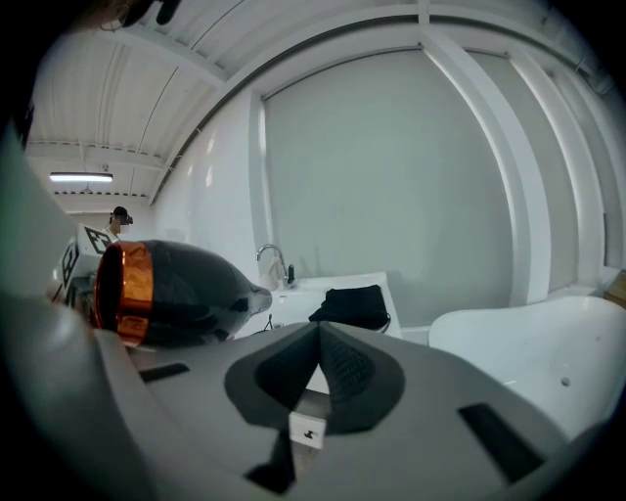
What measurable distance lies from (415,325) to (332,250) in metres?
0.679

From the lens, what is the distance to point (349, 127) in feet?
2.656

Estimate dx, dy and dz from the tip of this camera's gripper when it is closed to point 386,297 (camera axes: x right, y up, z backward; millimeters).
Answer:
(254, -117, -361)

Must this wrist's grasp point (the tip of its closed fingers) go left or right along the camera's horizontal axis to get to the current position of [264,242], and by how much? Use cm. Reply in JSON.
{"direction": "left", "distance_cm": 35.5}

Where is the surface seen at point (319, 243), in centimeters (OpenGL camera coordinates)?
(2.6, 3.5, -93.2)

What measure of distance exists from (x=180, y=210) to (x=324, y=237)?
2.088m

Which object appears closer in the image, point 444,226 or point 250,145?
point 444,226

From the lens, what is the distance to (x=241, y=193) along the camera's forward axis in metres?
0.983

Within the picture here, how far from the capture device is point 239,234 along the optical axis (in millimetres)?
1005

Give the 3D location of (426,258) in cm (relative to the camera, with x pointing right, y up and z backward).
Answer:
(60.1, -5.5, -68.5)

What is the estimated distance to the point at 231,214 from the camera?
1.039m

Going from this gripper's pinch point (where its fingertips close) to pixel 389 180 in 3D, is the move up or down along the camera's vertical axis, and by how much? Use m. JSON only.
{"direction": "up", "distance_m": 0.440}

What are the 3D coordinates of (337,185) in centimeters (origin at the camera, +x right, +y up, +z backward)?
(14.0, 39.1, -86.7)

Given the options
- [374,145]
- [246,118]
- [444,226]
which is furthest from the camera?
[246,118]

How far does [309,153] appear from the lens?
93.5 centimetres

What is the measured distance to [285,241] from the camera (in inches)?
40.76

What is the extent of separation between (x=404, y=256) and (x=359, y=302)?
48.6 cm

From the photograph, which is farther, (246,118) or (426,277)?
(246,118)

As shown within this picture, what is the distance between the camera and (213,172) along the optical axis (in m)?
1.158

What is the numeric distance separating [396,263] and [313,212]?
0.588m

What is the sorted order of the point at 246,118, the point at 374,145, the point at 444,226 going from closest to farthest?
the point at 444,226 < the point at 374,145 < the point at 246,118

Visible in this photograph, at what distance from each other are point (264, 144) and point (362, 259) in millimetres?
1225

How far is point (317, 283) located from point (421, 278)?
0.572 m

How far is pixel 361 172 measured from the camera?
0.805 m

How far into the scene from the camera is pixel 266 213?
3.493 ft

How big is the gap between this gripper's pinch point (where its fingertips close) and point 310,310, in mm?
615

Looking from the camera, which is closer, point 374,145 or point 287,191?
point 374,145
